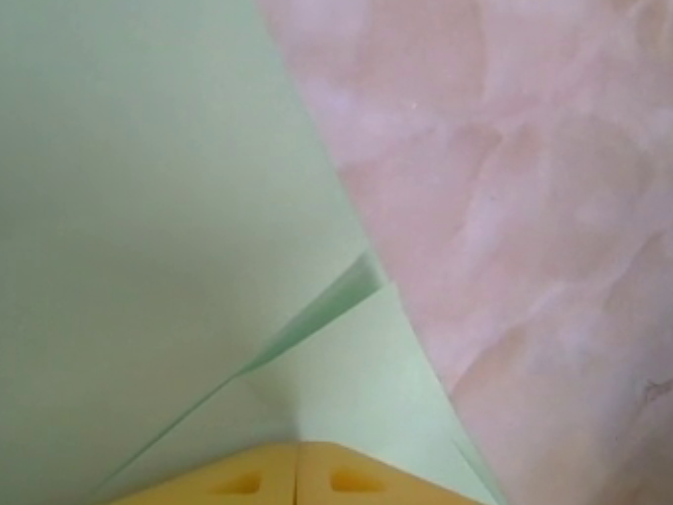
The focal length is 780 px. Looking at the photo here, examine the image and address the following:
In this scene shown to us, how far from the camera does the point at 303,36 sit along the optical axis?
0.082 meters

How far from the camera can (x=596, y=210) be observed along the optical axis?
0.123m

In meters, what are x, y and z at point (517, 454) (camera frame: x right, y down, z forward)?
(0.028, 0.031, 0.125)

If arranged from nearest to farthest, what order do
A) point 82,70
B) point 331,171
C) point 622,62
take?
point 82,70 → point 331,171 → point 622,62

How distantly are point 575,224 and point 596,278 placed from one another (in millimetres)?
12

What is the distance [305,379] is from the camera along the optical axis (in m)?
0.093

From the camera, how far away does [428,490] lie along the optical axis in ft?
0.262

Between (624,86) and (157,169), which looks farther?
(624,86)

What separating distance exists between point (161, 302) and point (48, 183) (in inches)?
0.67

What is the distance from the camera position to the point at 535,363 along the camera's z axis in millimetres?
122

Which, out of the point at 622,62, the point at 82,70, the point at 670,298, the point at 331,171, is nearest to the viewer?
the point at 82,70

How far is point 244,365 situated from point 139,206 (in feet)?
0.075

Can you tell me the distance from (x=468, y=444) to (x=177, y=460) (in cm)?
4.8

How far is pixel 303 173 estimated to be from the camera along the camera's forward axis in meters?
0.086

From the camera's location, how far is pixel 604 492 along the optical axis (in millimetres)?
145

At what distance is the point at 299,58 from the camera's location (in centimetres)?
8.2

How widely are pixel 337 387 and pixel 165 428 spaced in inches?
0.92

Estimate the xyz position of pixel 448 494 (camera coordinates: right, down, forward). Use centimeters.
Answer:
(1.1, 2.4, 7.9)

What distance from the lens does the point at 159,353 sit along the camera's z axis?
0.260ft

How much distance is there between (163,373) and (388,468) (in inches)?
1.01

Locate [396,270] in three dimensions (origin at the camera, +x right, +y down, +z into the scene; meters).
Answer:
(0.007, 0.002, 0.099)

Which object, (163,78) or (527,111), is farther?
(527,111)

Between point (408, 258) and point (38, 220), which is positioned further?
point (408, 258)
